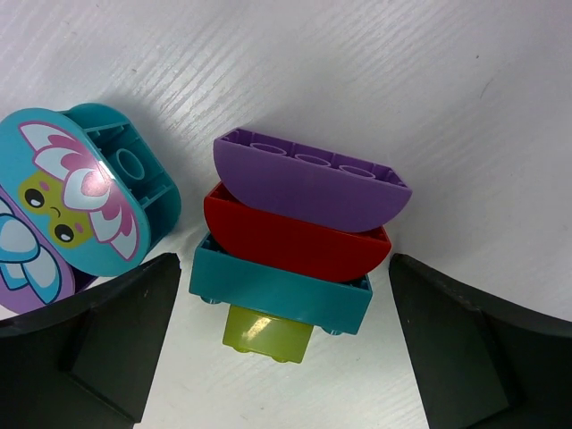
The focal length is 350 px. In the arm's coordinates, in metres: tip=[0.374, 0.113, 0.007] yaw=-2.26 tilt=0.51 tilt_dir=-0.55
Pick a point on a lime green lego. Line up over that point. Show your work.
Lime green lego: at (281, 339)
Spot straight below the gripper: (282, 262)
Error right in the image ≈ 0.002 m
Error up in the image ≈ -0.018 m
Image right, in the arm's axes = (cos(yaw), sin(yaw)) = (cos(-2.26), sin(-2.26)) = (-0.636, -0.772)
Image up, in the arm's axes = (-sin(yaw), cos(yaw)) = (0.772, -0.636)
Move = error right × image right + error up × image up = 0.002 × (-0.636, -0.772) + (-0.018) × (0.772, -0.636) = (-0.015, 0.010) m
Target = tip + move = (0.374, 0.113) + (-0.015, 0.010) = (0.359, 0.123) m
Length of the move = √((-0.015)² + 0.010²) = 0.018 m
Lined up already (within 0.02 m)? 0.018 < 0.02, so yes
